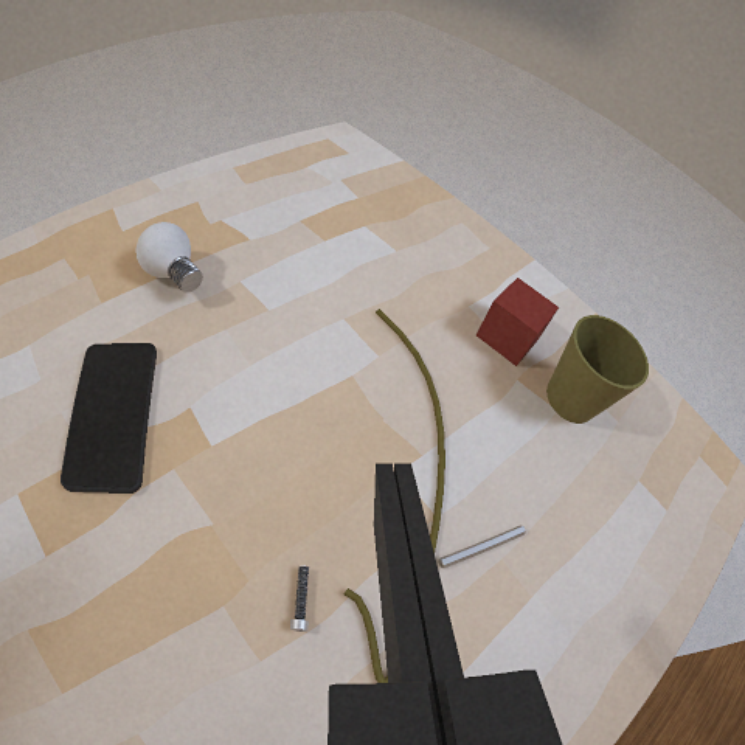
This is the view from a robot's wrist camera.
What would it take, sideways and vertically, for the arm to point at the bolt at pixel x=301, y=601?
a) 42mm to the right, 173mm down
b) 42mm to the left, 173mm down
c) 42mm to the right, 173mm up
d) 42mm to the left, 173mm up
b
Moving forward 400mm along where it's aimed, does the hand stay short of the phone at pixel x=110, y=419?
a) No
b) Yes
a
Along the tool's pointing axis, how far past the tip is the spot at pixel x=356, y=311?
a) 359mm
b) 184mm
a
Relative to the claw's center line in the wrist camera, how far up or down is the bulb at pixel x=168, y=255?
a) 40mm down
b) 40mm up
b
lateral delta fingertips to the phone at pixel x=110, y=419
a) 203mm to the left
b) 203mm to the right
a
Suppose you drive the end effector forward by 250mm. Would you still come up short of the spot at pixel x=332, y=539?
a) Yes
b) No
b
